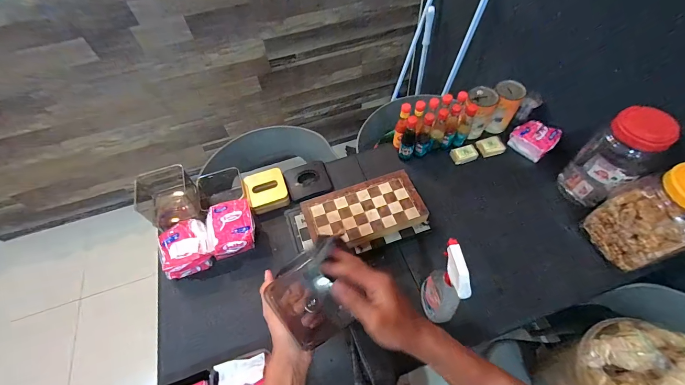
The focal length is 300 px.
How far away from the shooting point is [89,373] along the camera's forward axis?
1.32m

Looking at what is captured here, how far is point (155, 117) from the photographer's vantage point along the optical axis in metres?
1.41

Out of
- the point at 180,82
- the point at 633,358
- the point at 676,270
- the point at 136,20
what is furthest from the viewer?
the point at 180,82

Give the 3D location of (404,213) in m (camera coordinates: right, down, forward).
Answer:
(0.151, 0.051, 0.739)

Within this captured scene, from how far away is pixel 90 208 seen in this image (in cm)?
173.0

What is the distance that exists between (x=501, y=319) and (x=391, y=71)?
4.088 feet

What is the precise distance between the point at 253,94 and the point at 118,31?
1.871 ft

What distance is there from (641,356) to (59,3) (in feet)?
5.98

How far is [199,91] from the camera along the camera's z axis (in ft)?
4.61

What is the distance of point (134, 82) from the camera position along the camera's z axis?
1271mm

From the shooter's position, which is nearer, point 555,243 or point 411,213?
point 411,213

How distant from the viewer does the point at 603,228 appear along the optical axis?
714 millimetres

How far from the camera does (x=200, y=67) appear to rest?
1329 millimetres

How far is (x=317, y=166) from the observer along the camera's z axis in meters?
0.90

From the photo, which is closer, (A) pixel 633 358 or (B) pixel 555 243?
(A) pixel 633 358

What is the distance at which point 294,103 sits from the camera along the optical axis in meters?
1.64

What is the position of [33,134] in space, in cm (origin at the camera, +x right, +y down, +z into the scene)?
(-136.0, -25.5, 134.0)

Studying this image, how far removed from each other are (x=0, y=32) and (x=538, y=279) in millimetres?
1914

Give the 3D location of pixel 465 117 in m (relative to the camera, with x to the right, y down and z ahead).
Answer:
(0.348, -0.212, 0.864)

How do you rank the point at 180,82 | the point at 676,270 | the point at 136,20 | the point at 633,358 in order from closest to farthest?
the point at 633,358 < the point at 676,270 < the point at 136,20 < the point at 180,82

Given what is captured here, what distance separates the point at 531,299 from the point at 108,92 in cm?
179.5

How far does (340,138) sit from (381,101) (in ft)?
1.09

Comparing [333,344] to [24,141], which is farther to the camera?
[24,141]
